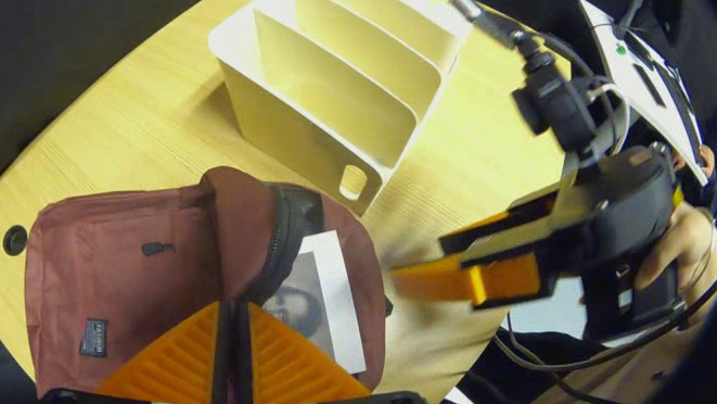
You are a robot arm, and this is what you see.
Q1. How much extra distance from the camera does the wooden table at (139, 123) have compared with the cream bookshelf at (340, 68)? Reply in plain English.
A1. Taking the cream bookshelf at (340, 68) as the reference, the wooden table at (139, 123) is farther away by 2.8 inches.

Q2. Report the depth value at the spot at pixel (426, 135). Reply in plain English.
A2. Along the camera's viewing axis, the spot at pixel (426, 135) is 21.0 inches out.

Q3. Tell me the distance between the spot at pixel (426, 135) and the cream bookshelf at (340, 68). Reply in plain English.
A3. The distance separating the spot at pixel (426, 135) and the cream bookshelf at (340, 68) is roughly 8.4 inches.

Q4. Quick one: depth of the spot at pixel (16, 307)? Reply in plain English.
A4. Along the camera's viewing axis, the spot at pixel (16, 307) is 11.4 inches out.

Q5. Estimate depth: the spot at pixel (392, 267). Reply in plain English.
A5. The camera depth at the spot at pixel (392, 267) is 17.7 inches.

Q6. What's the distance to the spot at pixel (496, 185) from the camera position? Reply in plain English.
A6. From the lens, the spot at pixel (496, 185) is about 20.9 inches away.

Q7. how far between the wooden table at (139, 123) and the spot at pixel (16, 307)
Reply in plain English.
A7. Measured point to point, the wooden table at (139, 123) and the spot at pixel (16, 307) are 15.2 inches apart.

